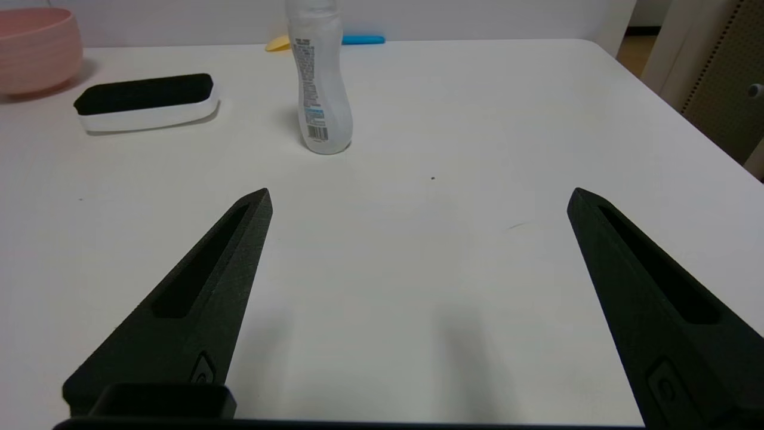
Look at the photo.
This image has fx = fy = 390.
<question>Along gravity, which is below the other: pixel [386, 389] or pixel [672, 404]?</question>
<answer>pixel [386, 389]</answer>
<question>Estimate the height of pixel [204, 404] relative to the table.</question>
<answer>around 13.7 cm</answer>
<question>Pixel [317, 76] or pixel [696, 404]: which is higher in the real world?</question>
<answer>pixel [696, 404]</answer>
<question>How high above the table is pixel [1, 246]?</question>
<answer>around 0.0 cm</answer>
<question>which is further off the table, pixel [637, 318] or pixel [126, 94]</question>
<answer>pixel [637, 318]</answer>
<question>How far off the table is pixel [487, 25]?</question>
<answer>around 1.8 cm</answer>
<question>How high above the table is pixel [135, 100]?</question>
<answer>around 2.7 cm</answer>
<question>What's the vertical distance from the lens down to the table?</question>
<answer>around 19.5 cm</answer>
